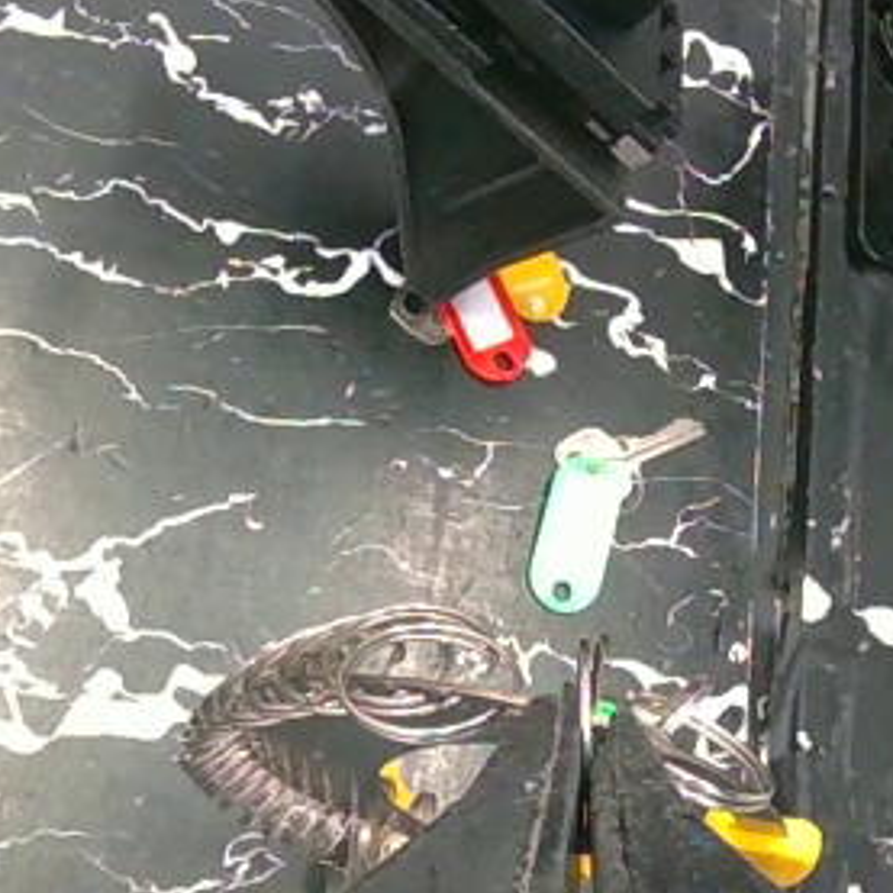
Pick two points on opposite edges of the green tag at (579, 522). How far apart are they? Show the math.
True size ≈ 4.8 cm
Opposite edges: (554, 611), (597, 459)
Size in pixels = √((597 − 554)² + (611 − 459)²) = 158 px
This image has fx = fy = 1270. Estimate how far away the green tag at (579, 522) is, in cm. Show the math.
Depth = focal length × true size ÷ size in pixels = 1270 × 4.8 ÷ 158 = 38.6 cm
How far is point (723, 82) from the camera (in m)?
0.446
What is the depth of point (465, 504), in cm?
37.0
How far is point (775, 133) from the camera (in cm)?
45.0
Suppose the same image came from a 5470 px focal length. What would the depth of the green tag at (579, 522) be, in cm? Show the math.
Depth = focal length × true size ÷ size in pixels = 5470 × 4.8 ÷ 158 = 166.2 cm
